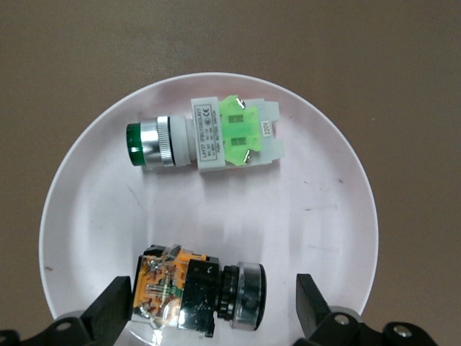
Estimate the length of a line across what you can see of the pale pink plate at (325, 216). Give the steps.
Physical size ≈ 18.2 cm
Edge pixels: (43, 209), (376, 209)
Size in the image = 376 − 43 = 333 px
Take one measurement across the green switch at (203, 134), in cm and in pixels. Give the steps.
Physical size ≈ 7.9 cm
Edge pixels: (126, 143), (272, 127)
Size in the image = √((272 − 126)² + (143 − 127)²) = 147 px
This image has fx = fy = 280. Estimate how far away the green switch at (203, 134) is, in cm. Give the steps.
Distance = focal length × physical size ÷ size in the image = 280 × 7.9 ÷ 147 = 15.0 cm
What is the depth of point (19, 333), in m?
0.155
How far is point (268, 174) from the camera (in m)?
0.175
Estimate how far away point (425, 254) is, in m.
0.186
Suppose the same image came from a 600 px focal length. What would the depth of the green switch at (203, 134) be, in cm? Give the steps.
Distance = focal length × physical size ÷ size in the image = 600 × 7.9 ÷ 147 = 32.2 cm
